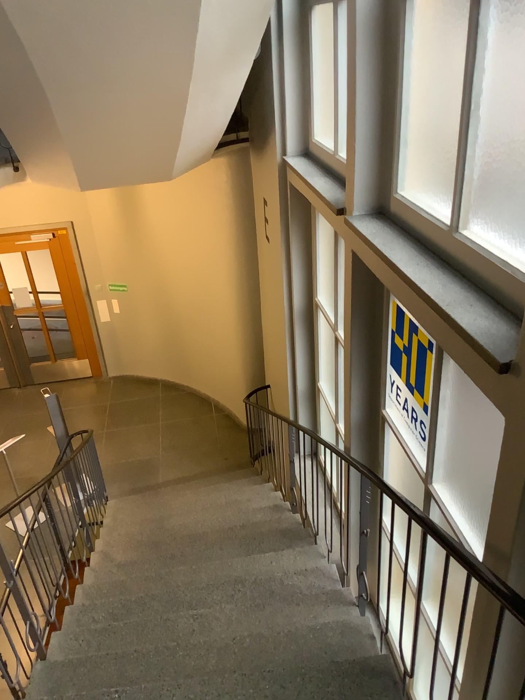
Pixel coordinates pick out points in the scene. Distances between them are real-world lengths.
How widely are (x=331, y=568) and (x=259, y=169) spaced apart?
3240 mm

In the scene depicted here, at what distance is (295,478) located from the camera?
4484mm

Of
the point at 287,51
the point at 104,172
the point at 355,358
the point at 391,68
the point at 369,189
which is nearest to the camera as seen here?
the point at 391,68

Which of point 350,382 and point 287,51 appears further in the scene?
point 287,51

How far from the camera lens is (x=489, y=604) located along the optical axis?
147 cm

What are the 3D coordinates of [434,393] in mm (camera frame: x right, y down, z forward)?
(772, 229, 2580)

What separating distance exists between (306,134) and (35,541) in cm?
323

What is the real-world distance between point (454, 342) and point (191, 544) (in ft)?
9.88

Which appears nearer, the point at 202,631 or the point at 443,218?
the point at 443,218

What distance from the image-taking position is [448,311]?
190cm

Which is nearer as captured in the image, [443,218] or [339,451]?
[443,218]

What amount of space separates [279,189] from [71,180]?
65.2 inches

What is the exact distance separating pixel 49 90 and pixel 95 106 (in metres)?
0.31

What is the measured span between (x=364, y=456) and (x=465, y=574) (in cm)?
203

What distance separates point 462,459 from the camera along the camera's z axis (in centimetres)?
225

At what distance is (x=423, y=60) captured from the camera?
2.43 metres

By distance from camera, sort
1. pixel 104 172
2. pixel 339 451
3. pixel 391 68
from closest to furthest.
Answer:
pixel 391 68
pixel 339 451
pixel 104 172

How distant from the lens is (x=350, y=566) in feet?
10.6

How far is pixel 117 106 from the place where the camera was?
326 centimetres

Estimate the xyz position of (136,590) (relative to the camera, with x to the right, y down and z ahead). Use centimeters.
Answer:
(-76, 151, 352)

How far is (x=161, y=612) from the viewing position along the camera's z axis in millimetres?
3205

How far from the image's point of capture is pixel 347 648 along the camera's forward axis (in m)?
2.60

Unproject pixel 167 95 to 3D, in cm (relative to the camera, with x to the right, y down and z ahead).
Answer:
(-52, -137, 321)
